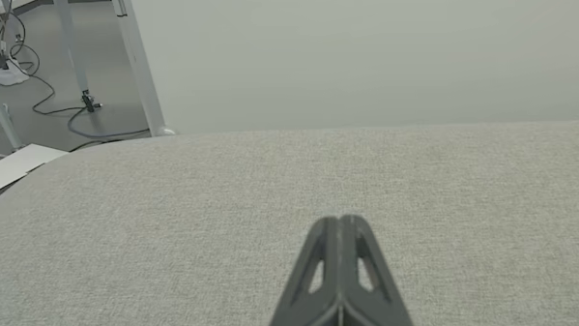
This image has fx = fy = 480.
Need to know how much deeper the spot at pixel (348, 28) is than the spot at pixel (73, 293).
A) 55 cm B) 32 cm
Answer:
B
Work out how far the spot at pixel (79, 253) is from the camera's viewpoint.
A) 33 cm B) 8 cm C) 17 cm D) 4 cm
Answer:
A
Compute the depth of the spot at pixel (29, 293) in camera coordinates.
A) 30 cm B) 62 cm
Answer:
A
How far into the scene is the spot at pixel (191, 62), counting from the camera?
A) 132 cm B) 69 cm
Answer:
B
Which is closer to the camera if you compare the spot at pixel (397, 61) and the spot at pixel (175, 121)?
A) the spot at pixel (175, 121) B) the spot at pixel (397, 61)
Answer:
B
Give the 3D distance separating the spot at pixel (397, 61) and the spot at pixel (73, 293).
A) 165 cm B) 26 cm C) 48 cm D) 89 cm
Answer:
C
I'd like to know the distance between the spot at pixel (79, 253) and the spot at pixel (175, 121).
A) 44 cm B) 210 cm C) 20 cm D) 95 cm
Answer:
A
